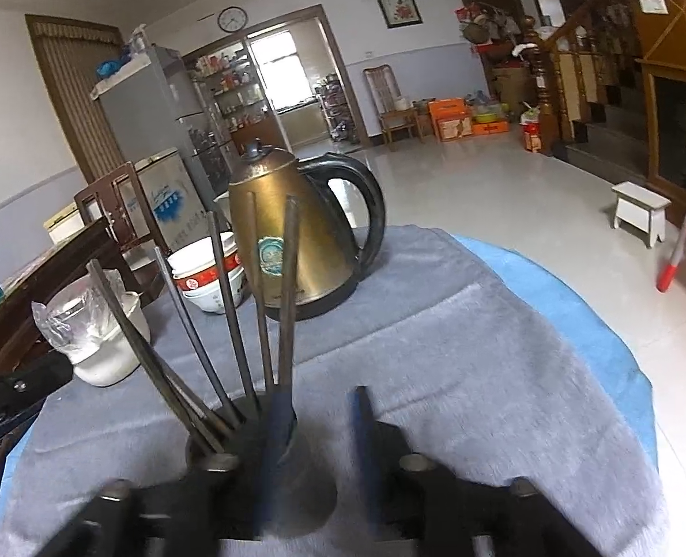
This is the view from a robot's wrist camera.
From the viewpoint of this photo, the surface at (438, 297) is 17 inches away.
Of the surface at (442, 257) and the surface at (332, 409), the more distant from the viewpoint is the surface at (442, 257).
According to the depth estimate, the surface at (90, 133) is 82 inches from the camera.
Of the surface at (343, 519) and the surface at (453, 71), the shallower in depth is the surface at (343, 519).
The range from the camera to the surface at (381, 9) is 138 inches.
